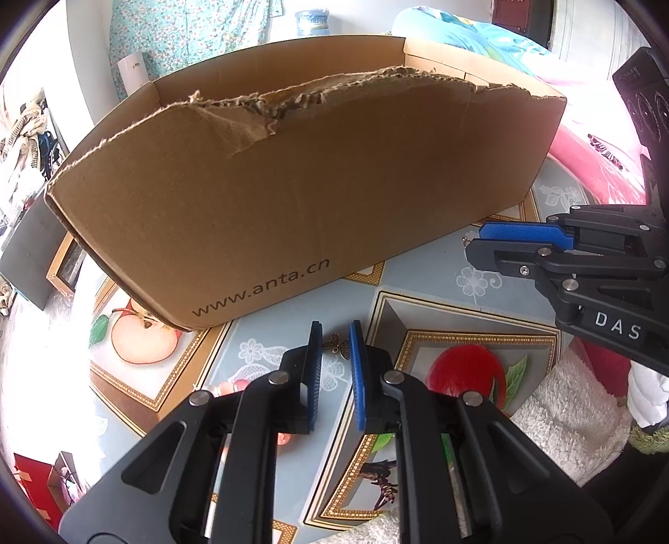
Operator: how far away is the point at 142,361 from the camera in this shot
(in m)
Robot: About 0.118m
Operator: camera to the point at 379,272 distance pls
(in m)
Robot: About 0.154m
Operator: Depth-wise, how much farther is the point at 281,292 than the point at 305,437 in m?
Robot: About 0.035m
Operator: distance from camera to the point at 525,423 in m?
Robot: About 0.095m
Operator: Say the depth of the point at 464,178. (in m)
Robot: About 0.124m
